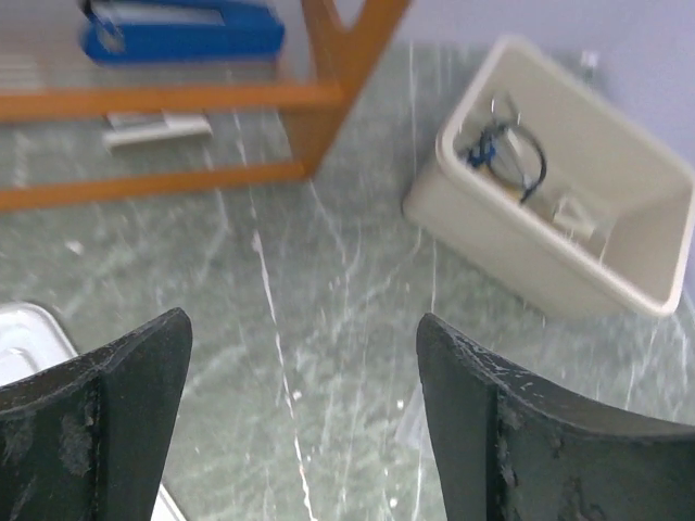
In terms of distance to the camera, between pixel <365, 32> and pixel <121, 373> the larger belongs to pixel <365, 32>.
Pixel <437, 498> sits 0.48 m from the camera.
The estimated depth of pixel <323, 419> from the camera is 0.47 m.
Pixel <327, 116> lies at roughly 0.44 m from the camera.
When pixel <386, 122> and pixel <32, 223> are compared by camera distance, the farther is pixel <386, 122>.
